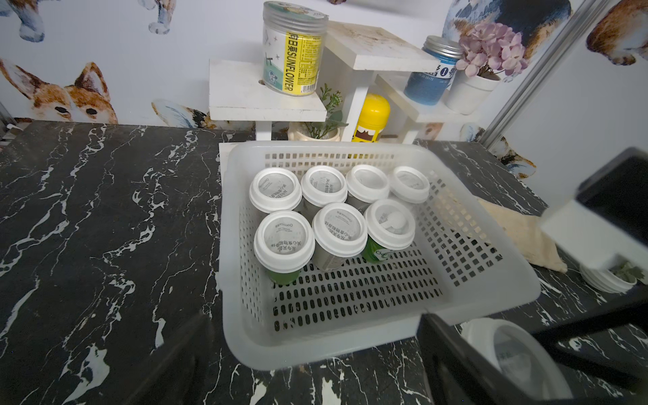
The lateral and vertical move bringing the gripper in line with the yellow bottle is 10.8 cm to the right and 2.7 cm up.
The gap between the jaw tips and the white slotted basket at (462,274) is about 32.6 cm.
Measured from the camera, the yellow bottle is 42.2 cm away.
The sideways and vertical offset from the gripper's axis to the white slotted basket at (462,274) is 21.5 cm to the right and 15.8 cm down.
